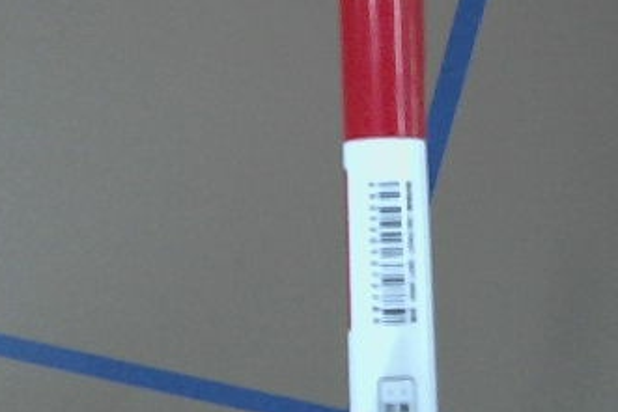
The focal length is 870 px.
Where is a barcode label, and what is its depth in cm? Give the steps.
Pixel: (391, 211)
Edge pixels: (389, 181), (394, 324)
Size in pixels = √((394 − 389)² + (324 − 181)²) = 143 px
Actual size ≈ 2.3 cm
Depth = focal length × actual size ÷ size in pixels = 870 × 2.3 ÷ 143 = 14.0 cm
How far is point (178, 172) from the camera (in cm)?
34.7
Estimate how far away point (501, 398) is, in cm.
37.1
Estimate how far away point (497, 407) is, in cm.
37.2
